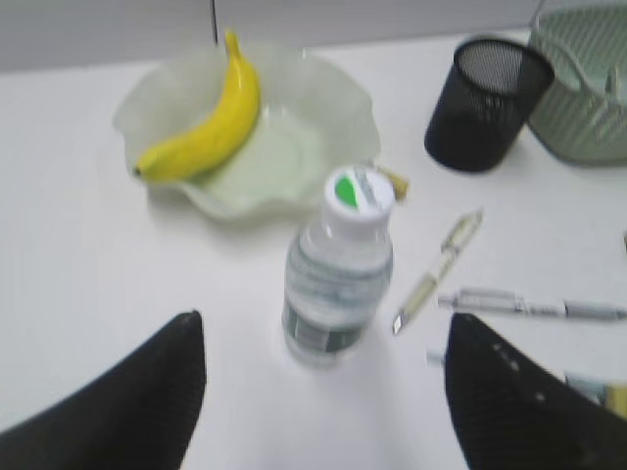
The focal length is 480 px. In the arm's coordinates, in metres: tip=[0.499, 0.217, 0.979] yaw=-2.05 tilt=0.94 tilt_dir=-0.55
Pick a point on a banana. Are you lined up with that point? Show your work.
Banana: at (197, 151)
Spot straight below the gripper: (284, 454)
Error right in the image: about -0.081 m
Error up in the image: about 0.212 m
Image right, in the arm's axes = (cos(yaw), sin(yaw)) = (cos(-2.05), sin(-2.05)) = (-0.461, -0.887)
Image up, in the arm's axes = (-sin(yaw), cos(yaw)) = (0.887, -0.461)
Move = error right * image right + error up * image up = -0.081 * (-0.461, -0.887) + 0.212 * (0.887, -0.461) = (0.225, -0.026) m
New position = tip + move = (0.499, 0.217) + (0.225, -0.026) = (0.724, 0.191) m
Length of the move = sqrt(0.225^2 + (-0.026)^2) = 0.226 m
Lined up (within 0.02 m)? 0.226 >= 0.02, so no
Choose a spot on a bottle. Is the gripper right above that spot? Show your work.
Bottle: at (338, 266)
Spot straight below the gripper: (284, 454)
Error right in the image: about 0.017 m
Error up in the image: about 0.065 m
Image right, in the arm's axes = (cos(yaw), sin(yaw)) = (cos(-2.05), sin(-2.05)) = (-0.461, -0.887)
Image up, in the arm's axes = (-sin(yaw), cos(yaw)) = (0.887, -0.461)
Move = error right * image right + error up * image up = 0.017 * (-0.461, -0.887) + 0.065 * (0.887, -0.461) = (0.050, -0.045) m
New position = tip + move = (0.499, 0.217) + (0.050, -0.045) = (0.549, 0.172) m
Length of the move = sqrt(0.050^2 + (-0.045)^2) = 0.067 m
Lined up (within 0.02 m)? 0.067 >= 0.02, so no
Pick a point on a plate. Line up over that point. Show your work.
Plate: at (316, 127)
Spot straight below the gripper: (284, 454)
Error right in the image: about 0.018 m
Error up in the image: about 0.283 m
Image right, in the arm's axes = (cos(yaw), sin(yaw)) = (cos(-2.05), sin(-2.05)) = (-0.461, -0.887)
Image up, in the arm's axes = (-sin(yaw), cos(yaw)) = (0.887, -0.461)
Move = error right * image right + error up * image up = 0.018 * (-0.461, -0.887) + 0.283 * (0.887, -0.461) = (0.243, -0.146) m
New position = tip + move = (0.499, 0.217) + (0.243, -0.146) = (0.742, 0.071) m
Length of the move = sqrt(0.243^2 + (-0.146)^2) = 0.283 m
Lined up before the move (within 0.02 m)? 0.283 >= 0.02, so no
